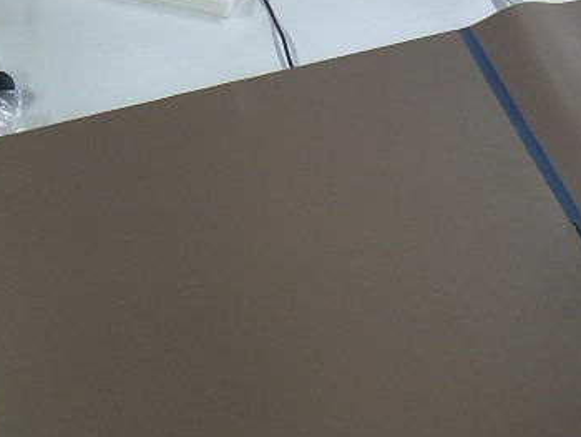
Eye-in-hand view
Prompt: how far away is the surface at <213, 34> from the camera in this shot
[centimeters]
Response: It's 78.4 cm away.

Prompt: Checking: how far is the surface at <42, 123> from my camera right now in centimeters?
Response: It's roughly 73.0 cm from the lens.

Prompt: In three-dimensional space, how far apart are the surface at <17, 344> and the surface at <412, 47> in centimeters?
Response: Estimated: 35.8 cm.

